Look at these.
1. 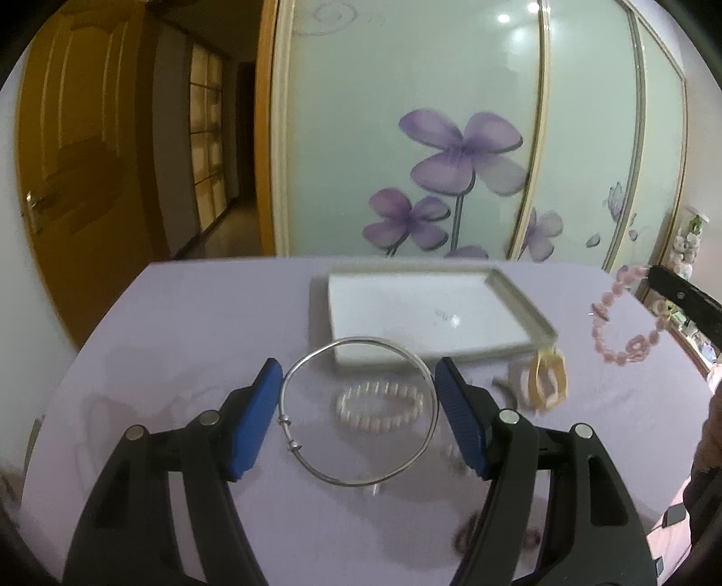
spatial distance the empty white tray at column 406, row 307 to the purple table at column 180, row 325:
0.32 m.
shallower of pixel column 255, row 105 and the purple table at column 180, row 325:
The purple table at column 180, row 325.
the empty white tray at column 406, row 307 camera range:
0.39 m.
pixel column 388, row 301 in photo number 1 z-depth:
0.39 m.
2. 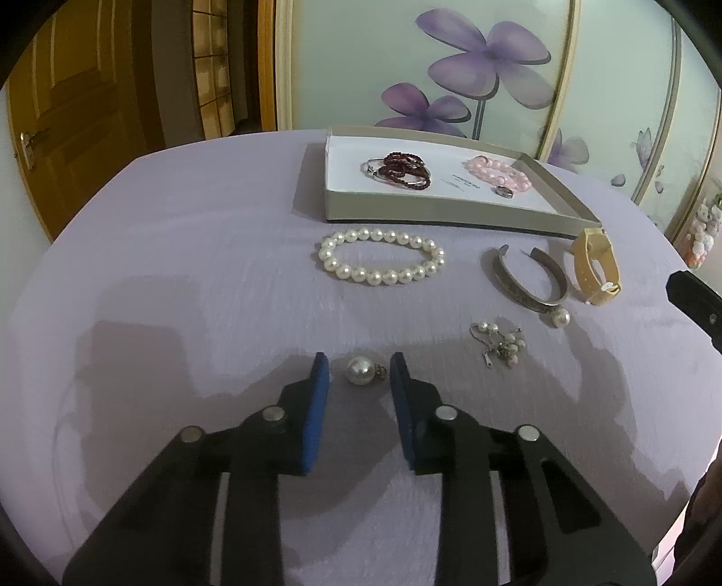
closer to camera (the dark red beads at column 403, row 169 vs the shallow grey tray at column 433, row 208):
The shallow grey tray.
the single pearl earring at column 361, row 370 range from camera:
0.12 m.
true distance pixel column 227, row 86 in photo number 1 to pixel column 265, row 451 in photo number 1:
3.77 m.
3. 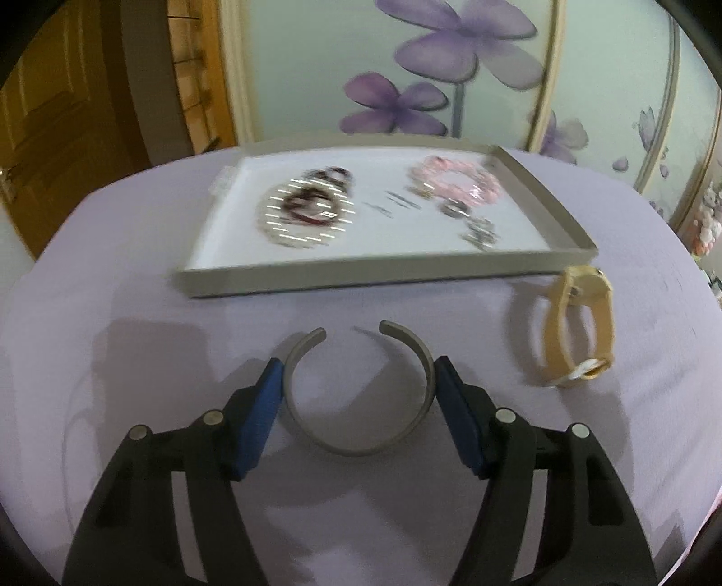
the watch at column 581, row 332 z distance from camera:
0.14 m.
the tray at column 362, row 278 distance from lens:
0.15 m.
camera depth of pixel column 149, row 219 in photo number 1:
1.28 m.
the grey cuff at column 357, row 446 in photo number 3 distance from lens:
0.11 m.
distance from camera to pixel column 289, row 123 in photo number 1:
0.62 m.
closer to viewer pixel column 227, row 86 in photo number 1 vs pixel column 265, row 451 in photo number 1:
Pixel column 265, row 451 in photo number 1.
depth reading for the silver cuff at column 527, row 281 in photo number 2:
0.18 m.
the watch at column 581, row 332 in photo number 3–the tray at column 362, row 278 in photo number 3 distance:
0.15 m.
